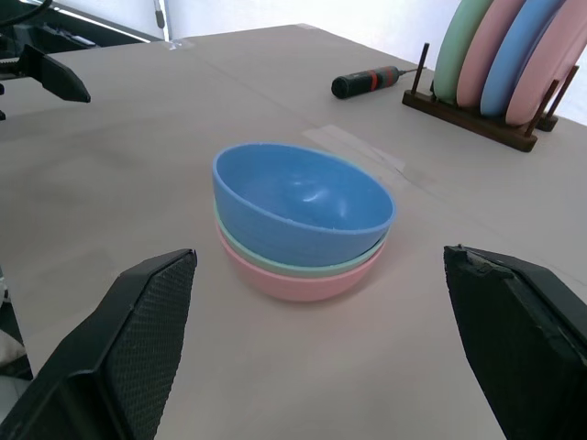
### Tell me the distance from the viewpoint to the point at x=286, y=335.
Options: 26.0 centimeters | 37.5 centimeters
26.0 centimeters

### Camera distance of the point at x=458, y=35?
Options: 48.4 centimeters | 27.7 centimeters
48.4 centimeters

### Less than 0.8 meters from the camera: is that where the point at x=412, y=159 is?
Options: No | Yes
Yes

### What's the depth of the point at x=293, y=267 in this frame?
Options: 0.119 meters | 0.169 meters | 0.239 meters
0.239 meters

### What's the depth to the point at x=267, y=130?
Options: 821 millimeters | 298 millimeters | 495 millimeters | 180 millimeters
495 millimeters

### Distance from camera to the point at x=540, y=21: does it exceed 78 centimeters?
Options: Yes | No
No

